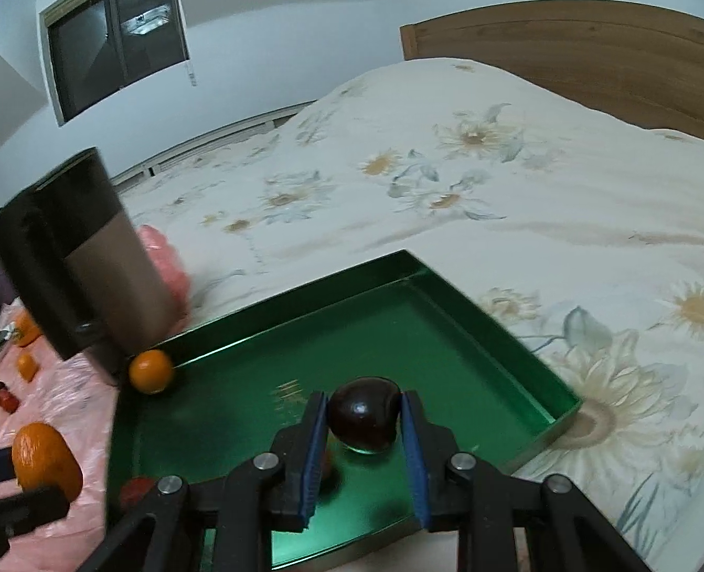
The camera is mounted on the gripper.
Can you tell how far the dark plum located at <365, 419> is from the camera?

0.101 m

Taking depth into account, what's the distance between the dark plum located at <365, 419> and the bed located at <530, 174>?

0.478 m

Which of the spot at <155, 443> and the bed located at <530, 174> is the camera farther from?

The bed located at <530, 174>

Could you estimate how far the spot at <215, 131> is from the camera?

1.686 m

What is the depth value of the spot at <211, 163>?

1.088 m

